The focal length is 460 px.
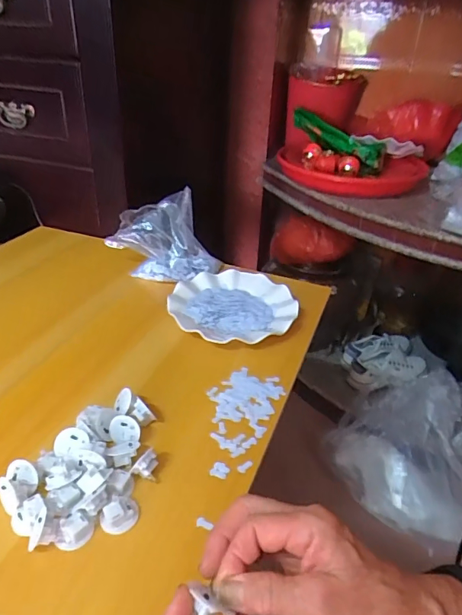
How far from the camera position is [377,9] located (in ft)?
3.748

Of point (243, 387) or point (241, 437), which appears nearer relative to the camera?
point (241, 437)

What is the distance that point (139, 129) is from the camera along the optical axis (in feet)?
3.664

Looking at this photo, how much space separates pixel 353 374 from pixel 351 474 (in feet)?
0.915

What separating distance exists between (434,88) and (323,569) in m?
1.479

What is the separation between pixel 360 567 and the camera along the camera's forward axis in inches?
10.75

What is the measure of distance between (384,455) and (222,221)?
83.1 centimetres

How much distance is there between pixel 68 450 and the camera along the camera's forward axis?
0.434 meters

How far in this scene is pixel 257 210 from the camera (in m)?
1.423

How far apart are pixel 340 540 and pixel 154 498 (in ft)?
0.635

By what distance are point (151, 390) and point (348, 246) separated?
0.804m

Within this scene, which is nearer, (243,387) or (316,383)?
(243,387)

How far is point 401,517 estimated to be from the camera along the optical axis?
39.97 inches

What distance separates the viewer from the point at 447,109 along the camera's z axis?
110.4 cm

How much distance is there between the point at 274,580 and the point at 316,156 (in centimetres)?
100.1

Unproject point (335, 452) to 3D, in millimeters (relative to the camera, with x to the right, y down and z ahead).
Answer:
(249, 348, 1094)

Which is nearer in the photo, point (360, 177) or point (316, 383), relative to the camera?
point (360, 177)

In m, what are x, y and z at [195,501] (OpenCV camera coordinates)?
(-0.032, 0.178, 0.418)

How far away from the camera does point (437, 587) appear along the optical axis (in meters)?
0.290

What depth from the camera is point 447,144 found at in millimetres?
1122

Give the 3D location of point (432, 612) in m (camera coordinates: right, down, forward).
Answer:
(0.123, 0.186, 0.278)

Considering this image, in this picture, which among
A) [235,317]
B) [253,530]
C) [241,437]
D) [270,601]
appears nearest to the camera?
[270,601]

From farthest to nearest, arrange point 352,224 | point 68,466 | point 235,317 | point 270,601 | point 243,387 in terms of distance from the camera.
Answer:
point 352,224
point 235,317
point 243,387
point 68,466
point 270,601
